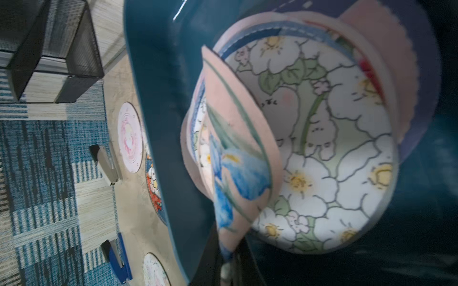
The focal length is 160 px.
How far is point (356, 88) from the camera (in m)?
0.097
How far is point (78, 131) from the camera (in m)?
0.586
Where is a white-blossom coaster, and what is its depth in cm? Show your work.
Position in the image: (129, 138)
Edges: (127, 102), (132, 172)
Size in the image = sqrt((132 - 127)^2 + (172 - 102)^2) = 70 px
Actual size ≈ 18.1 cm
Depth = focal length * actual size / size in the image = 160 * 18.1 / 70 = 41.4 cm
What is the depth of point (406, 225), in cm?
10.5
